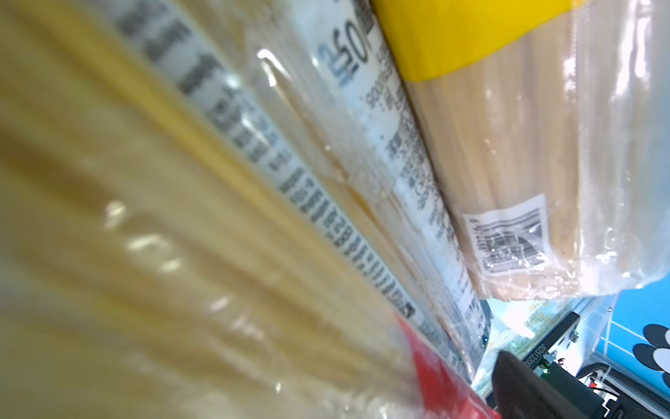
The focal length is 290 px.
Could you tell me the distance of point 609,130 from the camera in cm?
6.9

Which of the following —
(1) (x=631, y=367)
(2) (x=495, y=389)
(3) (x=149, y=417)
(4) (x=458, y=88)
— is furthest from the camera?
(1) (x=631, y=367)

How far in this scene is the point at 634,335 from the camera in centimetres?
52.5

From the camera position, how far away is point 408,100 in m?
0.074

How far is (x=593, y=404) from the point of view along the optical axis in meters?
0.298

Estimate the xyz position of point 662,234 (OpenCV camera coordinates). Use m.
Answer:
(0.104, 0.008, 0.089)

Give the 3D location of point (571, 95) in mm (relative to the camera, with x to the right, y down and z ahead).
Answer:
(55, -25, 64)

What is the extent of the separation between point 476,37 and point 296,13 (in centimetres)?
3.7

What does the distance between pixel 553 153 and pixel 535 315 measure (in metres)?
0.284

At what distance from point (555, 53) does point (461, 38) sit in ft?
0.068

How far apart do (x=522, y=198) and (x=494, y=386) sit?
57mm

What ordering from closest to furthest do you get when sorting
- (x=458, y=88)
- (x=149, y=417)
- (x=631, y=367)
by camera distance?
1. (x=149, y=417)
2. (x=458, y=88)
3. (x=631, y=367)

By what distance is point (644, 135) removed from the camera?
69 millimetres

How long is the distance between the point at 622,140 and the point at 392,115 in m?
0.059

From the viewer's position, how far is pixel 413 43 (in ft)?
0.204

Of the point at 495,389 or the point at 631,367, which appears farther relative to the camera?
the point at 631,367

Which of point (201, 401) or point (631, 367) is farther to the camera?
point (631, 367)

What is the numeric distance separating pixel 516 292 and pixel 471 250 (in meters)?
0.036

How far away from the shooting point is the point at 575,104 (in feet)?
0.216

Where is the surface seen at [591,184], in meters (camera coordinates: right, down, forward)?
(0.072, -0.006, 0.079)

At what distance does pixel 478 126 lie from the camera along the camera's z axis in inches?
2.73

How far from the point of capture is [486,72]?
0.061 metres

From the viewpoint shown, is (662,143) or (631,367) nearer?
(662,143)
